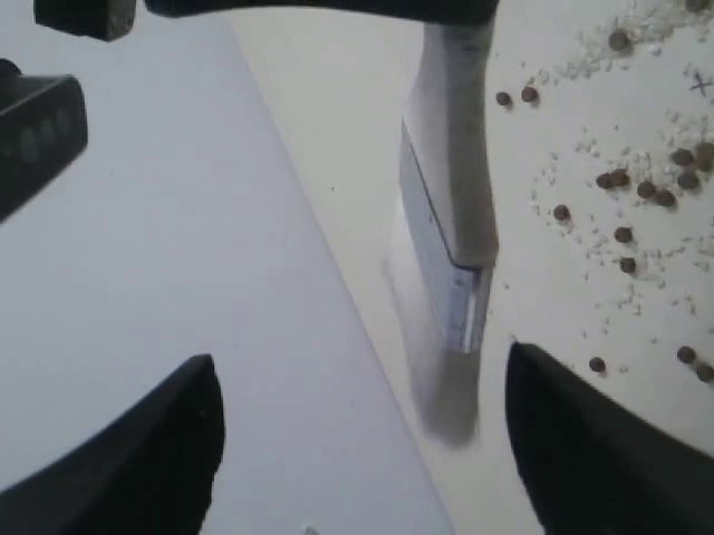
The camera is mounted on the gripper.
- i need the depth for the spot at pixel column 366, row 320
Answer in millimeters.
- From where the picture was taken, the spot at pixel column 366, row 320 is about 515 millimeters away.
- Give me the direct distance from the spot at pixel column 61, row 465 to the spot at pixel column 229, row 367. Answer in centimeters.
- The distance of the spot at pixel column 61, row 465 from the spot at pixel column 229, row 367 is about 37.0 centimeters.
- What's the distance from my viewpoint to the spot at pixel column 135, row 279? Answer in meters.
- In this image, the depth of the spot at pixel column 135, row 279 is roughly 0.427 meters.
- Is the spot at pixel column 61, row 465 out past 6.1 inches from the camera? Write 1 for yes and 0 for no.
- 0
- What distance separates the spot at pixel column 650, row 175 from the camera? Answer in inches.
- The spot at pixel column 650, row 175 is at a depth of 9.6 inches.
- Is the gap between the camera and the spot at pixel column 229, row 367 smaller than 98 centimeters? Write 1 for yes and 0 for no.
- 1
